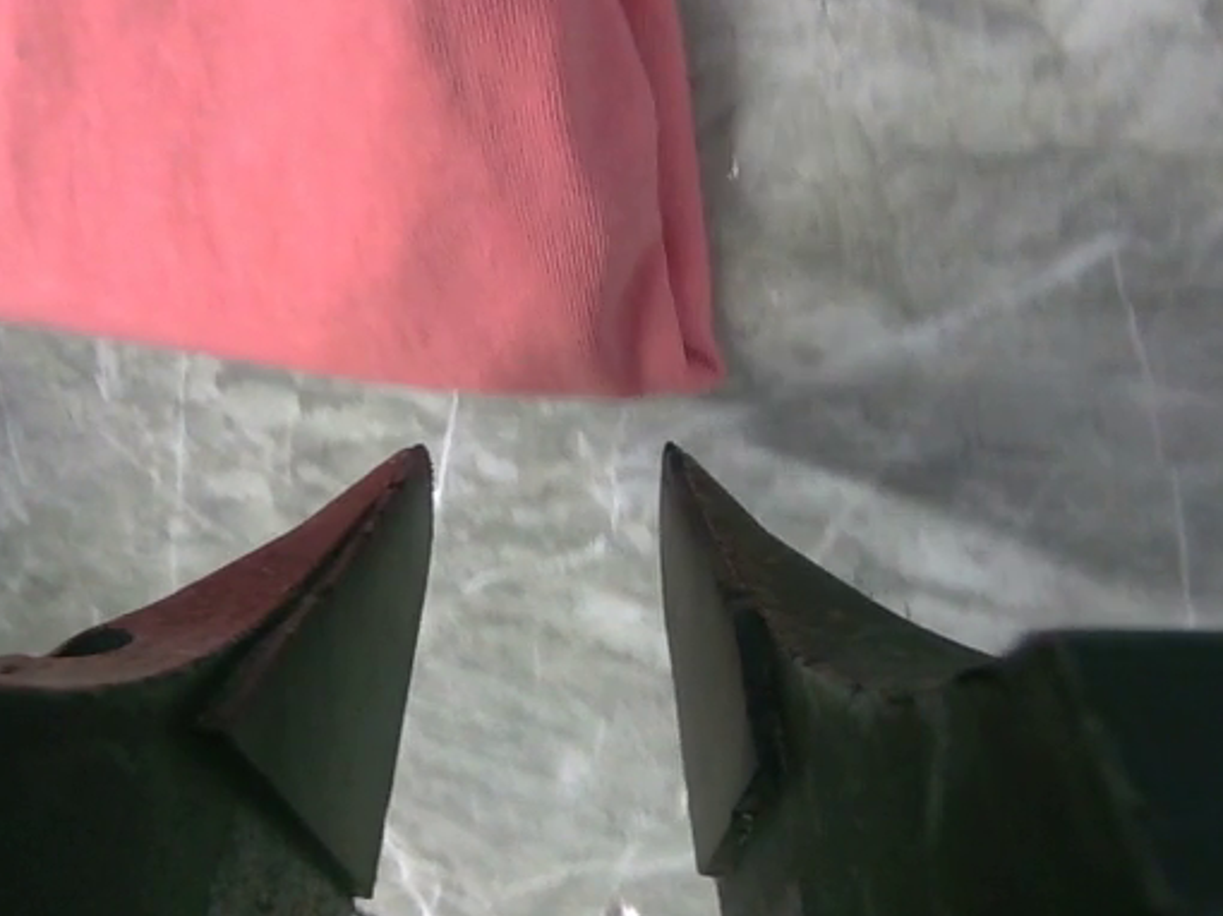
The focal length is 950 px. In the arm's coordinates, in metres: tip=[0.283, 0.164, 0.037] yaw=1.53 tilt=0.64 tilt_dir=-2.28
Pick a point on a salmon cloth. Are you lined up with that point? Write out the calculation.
Salmon cloth: at (272, 73)
Where the gripper would land if it went straight down: (617, 400)
Offset right in the picture ~ -0.049 m
Offset up in the picture ~ 0.057 m
Picture right, in the arm's axes = (cos(yaw), sin(yaw)) = (cos(1.53), sin(1.53)) = (0.041, 0.999)
Picture up, in the arm's axes = (-sin(yaw), cos(yaw)) = (-0.999, 0.041)
Move = offset right * picture right + offset up * picture up = -0.049 * (0.041, 0.999) + 0.057 * (-0.999, 0.041) = (-0.059, -0.047) m
Target = tip + move = (0.283, 0.164) + (-0.059, -0.047) = (0.224, 0.117) m
Distance to move = sqrt((-0.059)**2 + (-0.047)**2) = 0.075 m
Lined up (within 0.02 m)? 0.075 >= 0.02, so no
